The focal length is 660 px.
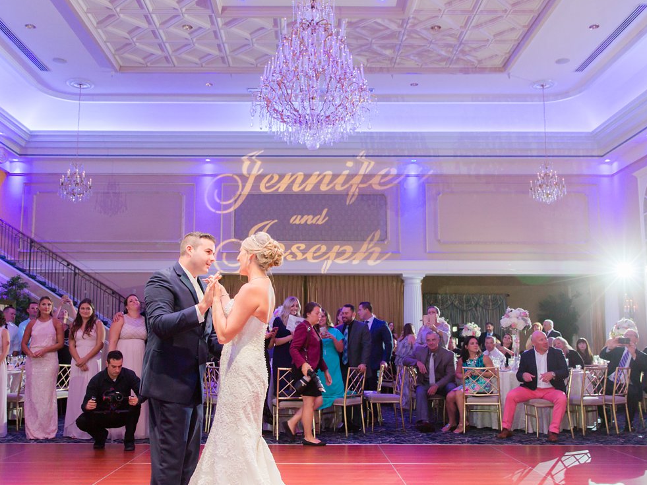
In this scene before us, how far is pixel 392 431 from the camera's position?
23.7 feet

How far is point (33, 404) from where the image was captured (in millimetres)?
6390

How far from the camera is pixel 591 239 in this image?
13.0m

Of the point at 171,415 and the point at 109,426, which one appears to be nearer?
the point at 171,415

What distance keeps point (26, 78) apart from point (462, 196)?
815 centimetres

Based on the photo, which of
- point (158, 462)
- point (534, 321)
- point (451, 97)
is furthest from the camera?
point (534, 321)

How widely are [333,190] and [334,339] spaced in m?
6.56

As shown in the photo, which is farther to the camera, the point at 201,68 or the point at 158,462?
the point at 201,68

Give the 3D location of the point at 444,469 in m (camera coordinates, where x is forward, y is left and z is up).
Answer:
(5.00, -0.92, -1.74)

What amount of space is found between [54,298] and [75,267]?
0.99 meters

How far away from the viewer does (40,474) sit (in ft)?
15.2

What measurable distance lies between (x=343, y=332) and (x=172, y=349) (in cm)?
577

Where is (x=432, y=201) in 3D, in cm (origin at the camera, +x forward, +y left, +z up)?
(1306, -216, 81)

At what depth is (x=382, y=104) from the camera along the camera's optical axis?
39.1ft

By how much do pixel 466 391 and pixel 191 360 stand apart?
16.1 feet

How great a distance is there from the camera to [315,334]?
6361mm

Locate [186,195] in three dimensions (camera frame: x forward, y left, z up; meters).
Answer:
(12.85, 2.70, 0.92)

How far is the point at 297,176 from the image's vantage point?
1302 centimetres

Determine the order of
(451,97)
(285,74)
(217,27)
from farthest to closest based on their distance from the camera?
(451,97)
(217,27)
(285,74)

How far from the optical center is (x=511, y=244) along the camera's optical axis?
13.0 metres

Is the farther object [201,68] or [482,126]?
[482,126]

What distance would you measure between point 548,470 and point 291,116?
445 centimetres

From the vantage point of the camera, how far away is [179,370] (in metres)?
2.84
